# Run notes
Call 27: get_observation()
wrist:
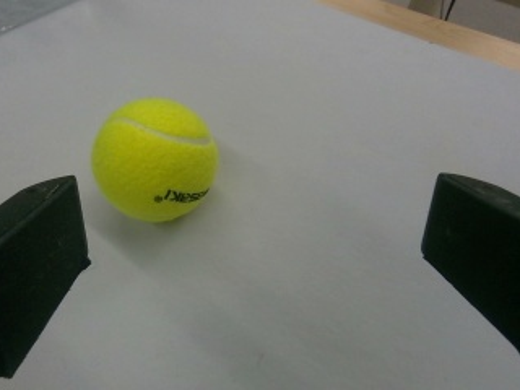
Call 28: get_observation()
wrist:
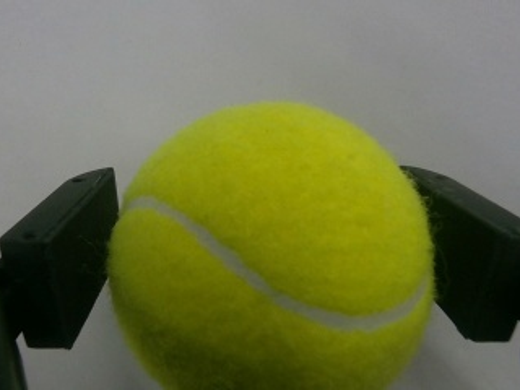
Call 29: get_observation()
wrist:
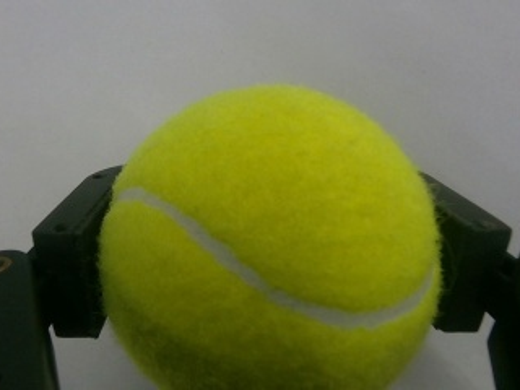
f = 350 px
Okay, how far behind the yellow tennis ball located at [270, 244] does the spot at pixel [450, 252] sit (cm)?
2.5
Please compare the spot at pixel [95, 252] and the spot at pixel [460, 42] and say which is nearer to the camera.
spot at pixel [95, 252]
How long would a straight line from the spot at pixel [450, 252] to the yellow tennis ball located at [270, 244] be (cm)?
4.7
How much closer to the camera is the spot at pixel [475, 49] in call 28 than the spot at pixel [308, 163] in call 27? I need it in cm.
11.1
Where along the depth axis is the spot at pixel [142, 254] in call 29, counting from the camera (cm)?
6.0
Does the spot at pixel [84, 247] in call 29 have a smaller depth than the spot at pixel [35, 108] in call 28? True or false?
true
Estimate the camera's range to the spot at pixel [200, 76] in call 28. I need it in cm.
12.7
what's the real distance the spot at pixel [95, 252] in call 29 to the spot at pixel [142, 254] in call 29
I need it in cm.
2.0
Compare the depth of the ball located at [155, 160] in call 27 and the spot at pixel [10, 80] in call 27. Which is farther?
spot at pixel [10, 80] in call 27
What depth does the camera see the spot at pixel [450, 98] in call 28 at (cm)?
13.0
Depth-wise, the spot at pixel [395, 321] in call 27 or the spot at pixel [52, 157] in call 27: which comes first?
spot at pixel [395, 321] in call 27
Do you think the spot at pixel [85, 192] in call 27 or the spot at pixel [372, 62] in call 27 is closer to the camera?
spot at pixel [85, 192] in call 27
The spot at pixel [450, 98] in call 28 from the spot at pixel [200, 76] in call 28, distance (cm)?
8.9
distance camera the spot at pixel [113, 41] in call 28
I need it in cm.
12.9
